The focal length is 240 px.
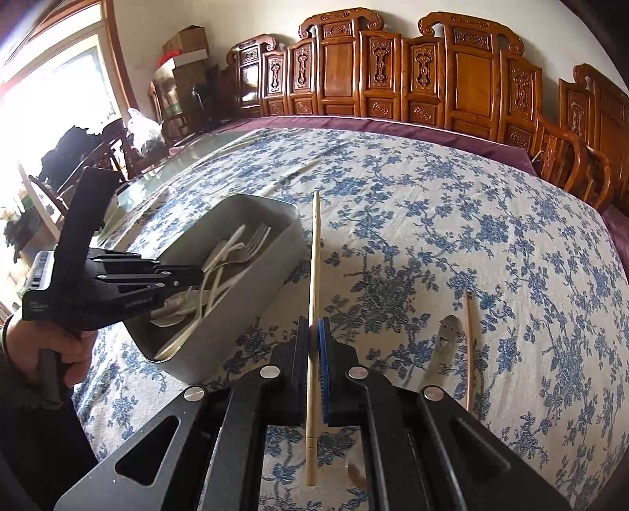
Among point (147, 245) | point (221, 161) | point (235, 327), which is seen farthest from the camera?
point (221, 161)

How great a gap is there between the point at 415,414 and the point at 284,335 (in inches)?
6.31

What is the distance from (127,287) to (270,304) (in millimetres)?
137

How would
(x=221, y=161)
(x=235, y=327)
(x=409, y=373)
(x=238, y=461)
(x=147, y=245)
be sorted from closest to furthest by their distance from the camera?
(x=238, y=461) → (x=409, y=373) → (x=235, y=327) → (x=147, y=245) → (x=221, y=161)

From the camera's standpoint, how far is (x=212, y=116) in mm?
1455

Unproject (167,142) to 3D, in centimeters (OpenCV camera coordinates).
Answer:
(-105.3, -88.7, 135.9)

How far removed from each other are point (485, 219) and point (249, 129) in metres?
1.332

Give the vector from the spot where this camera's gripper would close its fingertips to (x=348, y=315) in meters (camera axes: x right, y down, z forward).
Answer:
(0.032, 0.009, 0.087)

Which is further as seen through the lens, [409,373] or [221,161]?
[221,161]

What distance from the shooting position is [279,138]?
0.604m

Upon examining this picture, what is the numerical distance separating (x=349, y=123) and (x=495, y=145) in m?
0.678

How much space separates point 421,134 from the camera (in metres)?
0.807

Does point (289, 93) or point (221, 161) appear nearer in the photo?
point (221, 161)

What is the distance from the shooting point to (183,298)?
0.233 m

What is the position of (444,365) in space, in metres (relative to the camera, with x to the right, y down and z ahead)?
(0.109, 0.083, 0.167)

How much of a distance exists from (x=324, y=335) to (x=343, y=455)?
0.112 metres

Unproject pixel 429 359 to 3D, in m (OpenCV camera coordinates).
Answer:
(0.097, 0.078, 0.173)

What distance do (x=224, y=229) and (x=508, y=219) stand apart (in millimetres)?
409

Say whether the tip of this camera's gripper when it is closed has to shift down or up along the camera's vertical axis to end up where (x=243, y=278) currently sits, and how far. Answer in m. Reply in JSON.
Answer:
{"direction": "up", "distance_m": 0.025}

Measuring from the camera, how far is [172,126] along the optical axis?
1.326 meters

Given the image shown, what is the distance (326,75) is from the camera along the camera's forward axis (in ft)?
3.423

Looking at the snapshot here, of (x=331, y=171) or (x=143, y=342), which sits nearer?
(x=143, y=342)

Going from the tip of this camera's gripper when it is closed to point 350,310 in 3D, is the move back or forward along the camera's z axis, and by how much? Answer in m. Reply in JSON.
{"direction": "forward", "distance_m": 0.090}

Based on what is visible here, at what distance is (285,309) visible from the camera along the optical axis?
0.760 ft

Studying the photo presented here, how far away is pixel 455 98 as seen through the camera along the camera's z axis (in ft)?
2.490

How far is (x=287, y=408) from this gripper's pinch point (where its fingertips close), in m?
0.064

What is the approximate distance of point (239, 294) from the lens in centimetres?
19.6
